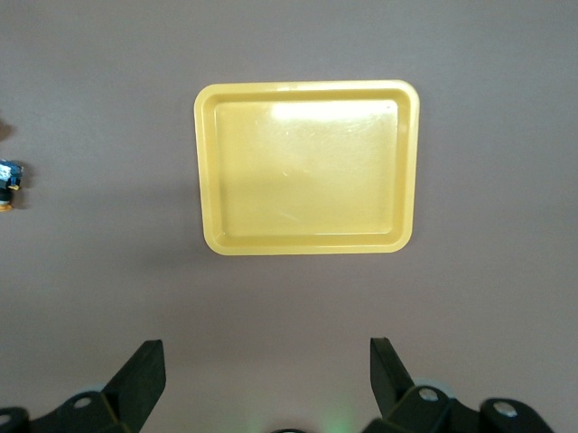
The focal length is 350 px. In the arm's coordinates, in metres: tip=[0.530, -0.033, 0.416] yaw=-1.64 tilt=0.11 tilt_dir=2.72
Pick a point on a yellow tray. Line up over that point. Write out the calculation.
Yellow tray: pixel (307, 244)
Going straight down, the gripper lands at: (292, 198)
Offset right in the image ≈ 0.025 m
Offset up in the image ≈ -0.073 m
Image right, in the arm's axes = (cos(yaw), sin(yaw)) = (cos(-1.64), sin(-1.64)) = (-0.069, -0.998)
Image up, in the arm's axes = (-sin(yaw), cos(yaw)) = (0.998, -0.069)
Move = offset right · image right + offset up · image up = 0.025 · (-0.069, -0.998) + (-0.073) · (0.998, -0.069) = (-0.075, -0.020) m
New position = tip + move = (0.530, -0.033) + (-0.075, -0.020) = (0.455, -0.053) m
Length of the move = √((-0.075)² + (-0.020)²) = 0.078 m
Lined up already (within 0.02 m)? 0.078 ≥ 0.02, so no
